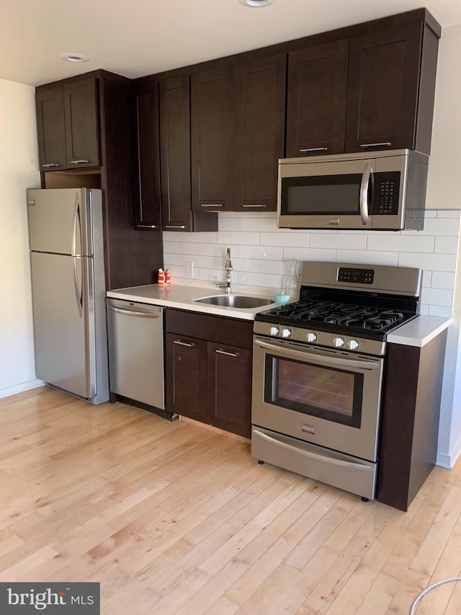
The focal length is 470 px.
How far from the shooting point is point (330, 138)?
8.93ft

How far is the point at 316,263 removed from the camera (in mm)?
3150

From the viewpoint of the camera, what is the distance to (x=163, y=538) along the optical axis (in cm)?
224

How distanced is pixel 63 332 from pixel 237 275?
57.3 inches

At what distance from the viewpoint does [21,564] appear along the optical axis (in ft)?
6.73

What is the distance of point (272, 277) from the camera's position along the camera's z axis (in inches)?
136

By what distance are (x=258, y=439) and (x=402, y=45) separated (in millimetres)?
2296

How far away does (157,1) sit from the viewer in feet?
7.62

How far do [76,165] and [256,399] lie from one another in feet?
7.45

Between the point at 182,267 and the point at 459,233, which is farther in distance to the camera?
the point at 182,267

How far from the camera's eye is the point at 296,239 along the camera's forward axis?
10.8ft

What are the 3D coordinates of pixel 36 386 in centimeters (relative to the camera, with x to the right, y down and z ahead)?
(-171, 70, 417)

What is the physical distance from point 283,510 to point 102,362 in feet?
6.25

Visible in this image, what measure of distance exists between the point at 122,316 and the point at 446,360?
2.25 m

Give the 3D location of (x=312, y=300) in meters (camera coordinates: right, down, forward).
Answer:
(0.55, -0.05, 3.18)

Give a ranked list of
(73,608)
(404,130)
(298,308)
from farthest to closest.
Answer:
(298,308)
(404,130)
(73,608)

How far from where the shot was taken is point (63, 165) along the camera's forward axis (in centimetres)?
376

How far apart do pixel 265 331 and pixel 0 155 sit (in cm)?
261

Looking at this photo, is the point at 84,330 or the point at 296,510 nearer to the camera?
the point at 296,510

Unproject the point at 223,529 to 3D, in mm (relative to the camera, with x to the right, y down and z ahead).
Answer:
(-33, 1081, 2311)

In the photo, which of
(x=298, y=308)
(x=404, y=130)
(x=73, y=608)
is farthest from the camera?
(x=298, y=308)

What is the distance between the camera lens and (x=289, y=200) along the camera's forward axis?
2.87 metres

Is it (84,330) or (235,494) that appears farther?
(84,330)
